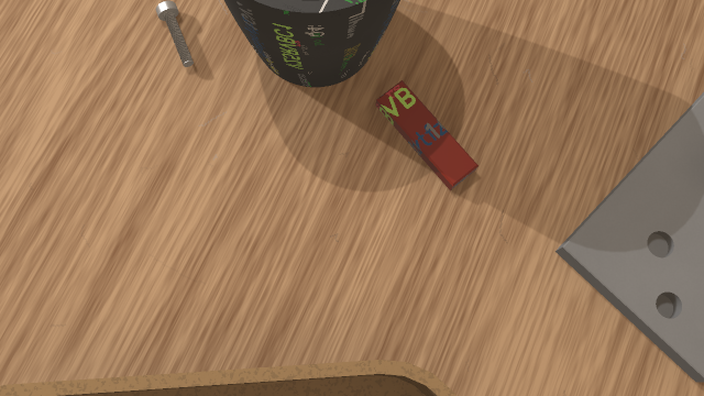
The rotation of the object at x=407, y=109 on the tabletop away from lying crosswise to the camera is 51°.
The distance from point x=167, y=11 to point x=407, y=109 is 118 mm.
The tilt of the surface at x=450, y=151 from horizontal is 0°.
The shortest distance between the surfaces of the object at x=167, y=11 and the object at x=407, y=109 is 84 mm.
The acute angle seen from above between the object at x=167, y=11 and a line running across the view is 67°.
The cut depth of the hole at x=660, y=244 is 5 mm.
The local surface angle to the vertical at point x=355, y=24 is 5°.
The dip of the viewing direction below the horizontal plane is 75°.
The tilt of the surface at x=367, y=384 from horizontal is 0°.
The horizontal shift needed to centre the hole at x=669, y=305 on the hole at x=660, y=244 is 25 mm.
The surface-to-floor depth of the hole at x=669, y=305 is 8 mm.
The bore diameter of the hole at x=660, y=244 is 11 mm.
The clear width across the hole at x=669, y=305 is 11 mm.
